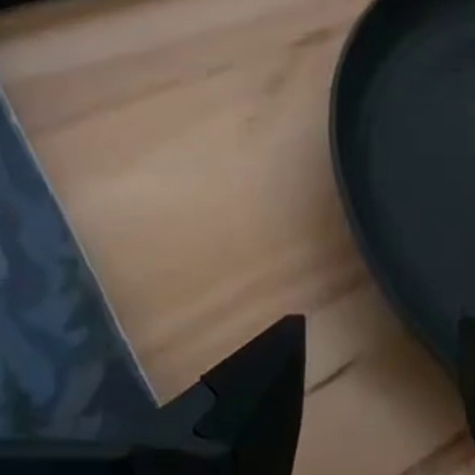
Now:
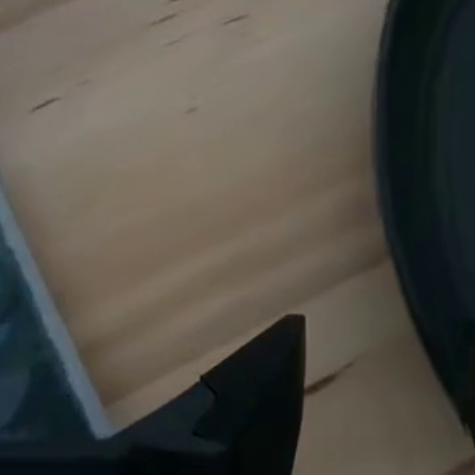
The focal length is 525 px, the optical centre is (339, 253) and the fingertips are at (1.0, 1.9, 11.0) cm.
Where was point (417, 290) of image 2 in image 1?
[398, 295]
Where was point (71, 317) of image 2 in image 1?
[131, 327]
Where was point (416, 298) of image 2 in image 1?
[397, 301]
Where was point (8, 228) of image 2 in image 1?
[85, 255]
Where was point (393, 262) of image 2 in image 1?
[378, 276]
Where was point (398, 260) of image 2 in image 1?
[378, 275]
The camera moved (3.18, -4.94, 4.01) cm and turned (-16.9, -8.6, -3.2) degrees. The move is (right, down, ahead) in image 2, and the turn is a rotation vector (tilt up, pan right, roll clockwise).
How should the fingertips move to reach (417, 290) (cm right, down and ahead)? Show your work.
In image 1: (398, 295)
Lens distortion: small
With the camera's turn undone = (398, 295) rotated by (16.9, 8.6, 3.2) degrees = (484, 143)
Disparity in y = 143 − 290 = -147 px
Pixels from centre = 143 − 253 = -110 px
Depth = (focal length × move down − pixels from centre × move ahead) / disparity = (525 × (-4.94) − (-110) × 4.01) / (-147) = (-2593.5 − (-441.1)) / (-147) = -2152.4 / (-147) = 14.6 cm
Right of the camera = (x − centre x) × depth / focal length = (417 − 339) × 14.6 / 525 = 2.2 cm
Down from the camera = (y − centre y) × depth / focal length = (290 − 253) × 14.6 / 525 = 1.0 cm
From the fingertips = (right, down, depth) − fingertips = (2.2, 1.0, 14.6) − (1.0, 1.9, 11.0) = (1.2, -0.9, 3.6) cm
Between the fingers? no
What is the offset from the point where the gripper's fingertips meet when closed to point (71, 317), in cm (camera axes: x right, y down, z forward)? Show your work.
In image 1: (131, 327)
Lens distortion: small
With the camera's turn undone = (131, 327) rotated by (16.9, 8.6, 3.2) degrees = (218, 162)
Disparity in y = 162 − 317 = -155 px
Pixels from centre = 162 − 253 = -91 px
Depth = (focal length × move down − pixels from centre × move ahead) / disparity = (525 × (-4.94) − (-91) × 4.01) / (-155) = (-2593.5 − (-364.91)) / (-155) = -2228.59 / (-155) = 14.4 cm
Right of the camera = (x − centre x) × depth / focal length = (71 − 339) × 14.4 / 525 = -7.4 cm
Down from the camera = (y − centre y) × depth / focal length = (317 − 253) × 14.4 / 525 = 1.8 cm
From the fingertips = (right, down, depth) − fingertips = (-7.4, 1.8, 14.4) − (1.0, 1.9, 11.0) = (-8.4, -0.1, 3.4) cm
Between the fingers? no
